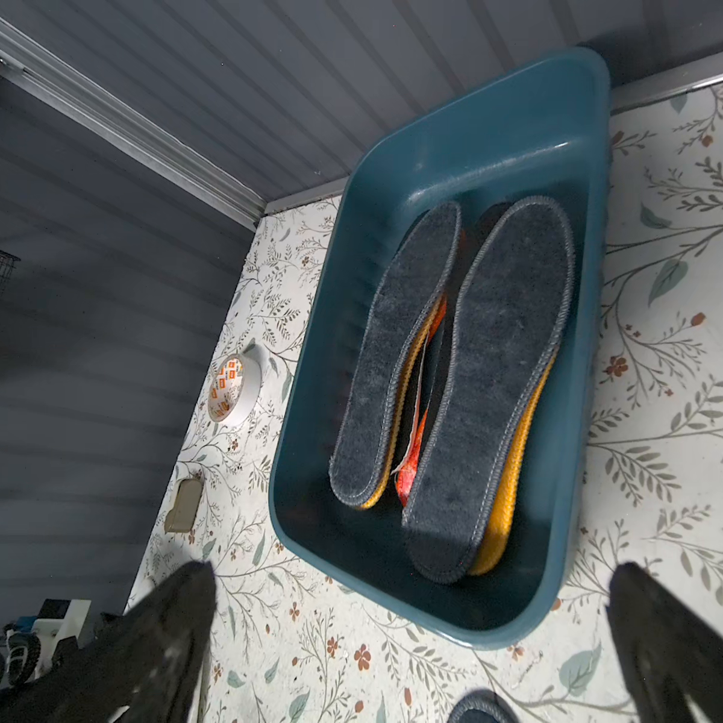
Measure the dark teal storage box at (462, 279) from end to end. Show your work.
Real size: about 34.4 cm
Opposite edges: (401, 615), (500, 78)
Apparent size = sqrt((500 - 401)^2 + (615 - 78)^2) = 546 px
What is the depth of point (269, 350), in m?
0.550
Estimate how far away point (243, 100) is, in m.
0.502
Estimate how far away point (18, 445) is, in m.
0.559
